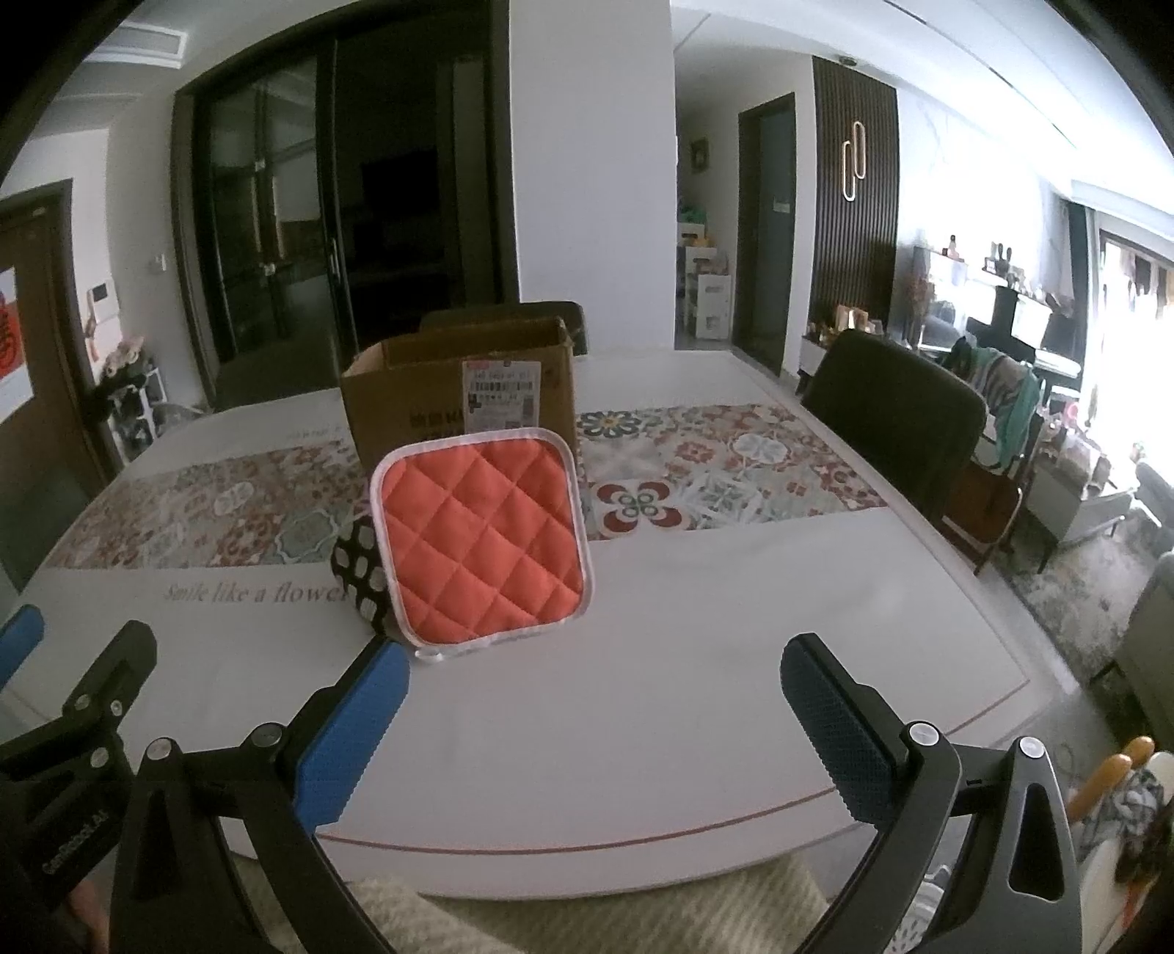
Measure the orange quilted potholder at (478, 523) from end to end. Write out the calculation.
Physical size ≈ 14.7 cm
Endpoints: (464, 435), (498, 639)
Size in pixels = sqrt((498 - 464)^2 + (639 - 435)^2) = 207 px
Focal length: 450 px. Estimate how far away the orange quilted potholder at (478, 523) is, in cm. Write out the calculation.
Distance from the camera = focal length * physical size / size in pixels = 450 * 14.7 / 207 = 32.0 cm
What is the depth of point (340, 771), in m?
0.07
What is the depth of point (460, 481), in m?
0.30
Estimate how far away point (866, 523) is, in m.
0.42
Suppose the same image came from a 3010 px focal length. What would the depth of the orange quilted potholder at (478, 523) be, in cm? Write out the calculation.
Distance from the camera = focal length * physical size / size in pixels = 3010 * 14.7 / 207 = 213.8 cm
